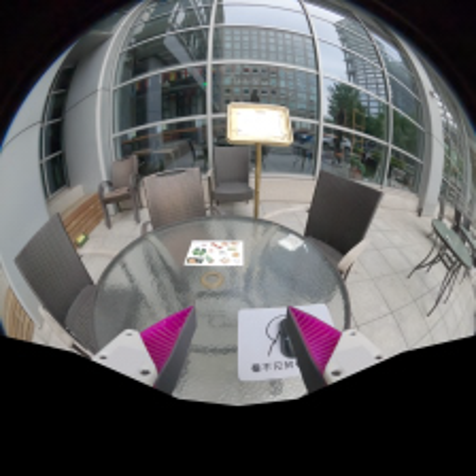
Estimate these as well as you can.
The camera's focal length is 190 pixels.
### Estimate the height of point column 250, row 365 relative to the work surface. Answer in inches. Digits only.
0.0

